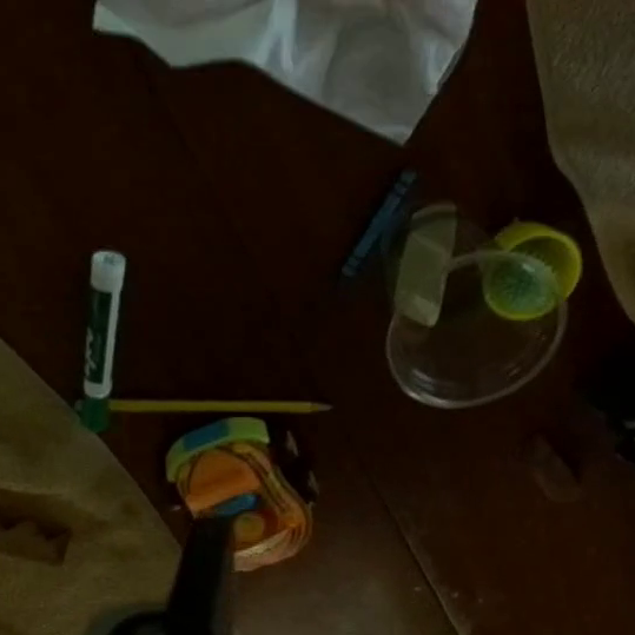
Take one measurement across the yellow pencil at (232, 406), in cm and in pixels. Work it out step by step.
Actual size ~ 14.9 cm
Endpoints: (110, 405), (330, 408)
Size in pixels = sqrt((330 - 110)**2 + (408 - 405)**2) = 220 px
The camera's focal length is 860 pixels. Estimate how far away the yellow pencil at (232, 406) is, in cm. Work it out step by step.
Distance from the camera = focal length * actual size / size in pixels = 860 * 14.9 / 220 = 58.2 cm
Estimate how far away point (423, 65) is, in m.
0.452
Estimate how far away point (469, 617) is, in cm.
78.9
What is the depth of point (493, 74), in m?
0.468
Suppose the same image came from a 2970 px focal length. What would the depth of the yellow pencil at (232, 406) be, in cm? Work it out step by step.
Distance from the camera = focal length * actual size / size in pixels = 2970 * 14.9 / 220 = 201.2 cm
